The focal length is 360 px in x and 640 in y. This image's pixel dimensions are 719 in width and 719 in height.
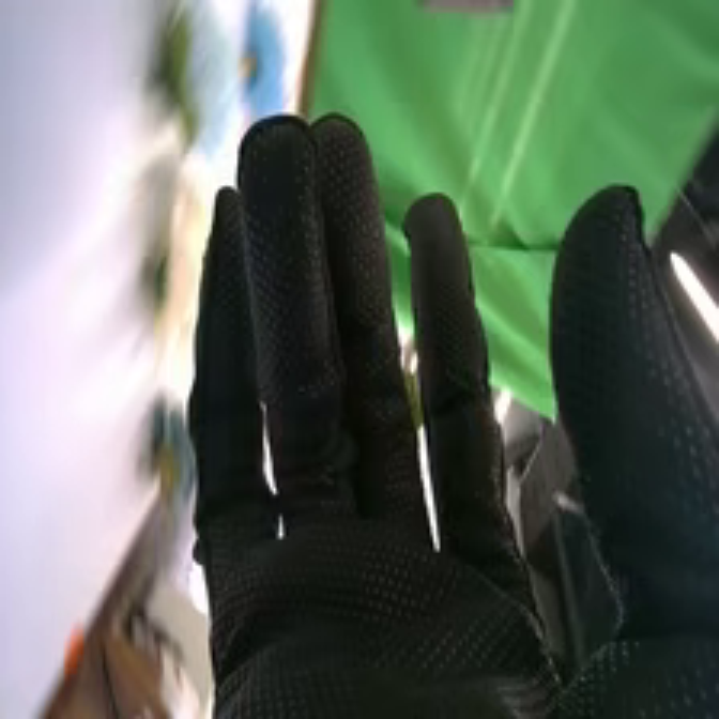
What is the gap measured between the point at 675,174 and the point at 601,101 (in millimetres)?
333

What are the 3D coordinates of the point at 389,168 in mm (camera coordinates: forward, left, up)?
(1352, -100, 396)

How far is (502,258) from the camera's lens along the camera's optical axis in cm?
144.4

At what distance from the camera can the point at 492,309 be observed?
4.968ft

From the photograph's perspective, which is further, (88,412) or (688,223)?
(688,223)

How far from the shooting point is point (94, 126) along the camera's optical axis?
15.6cm

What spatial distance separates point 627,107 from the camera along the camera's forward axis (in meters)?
1.25

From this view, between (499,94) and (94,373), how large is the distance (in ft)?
4.43

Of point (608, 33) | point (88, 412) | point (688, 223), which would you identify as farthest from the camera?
point (688, 223)

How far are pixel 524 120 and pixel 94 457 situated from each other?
1399 mm

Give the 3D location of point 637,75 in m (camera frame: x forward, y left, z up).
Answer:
(1.217, -0.928, 0.537)

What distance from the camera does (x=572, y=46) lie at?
1.21 m

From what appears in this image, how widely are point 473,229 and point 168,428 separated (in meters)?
1.32

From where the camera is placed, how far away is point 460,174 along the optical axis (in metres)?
1.35

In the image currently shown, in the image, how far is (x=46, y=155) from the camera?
5.45 inches

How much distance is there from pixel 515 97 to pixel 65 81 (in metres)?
1.38

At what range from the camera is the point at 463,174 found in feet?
4.42

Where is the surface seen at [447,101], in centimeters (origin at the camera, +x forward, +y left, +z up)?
(125.1, -29.3, 49.8)

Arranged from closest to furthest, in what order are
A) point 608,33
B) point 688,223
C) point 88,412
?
point 88,412
point 608,33
point 688,223

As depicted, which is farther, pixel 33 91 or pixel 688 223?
pixel 688 223

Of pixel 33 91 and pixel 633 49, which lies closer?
pixel 33 91

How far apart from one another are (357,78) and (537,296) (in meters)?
0.86

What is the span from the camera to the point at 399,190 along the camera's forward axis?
4.528 ft
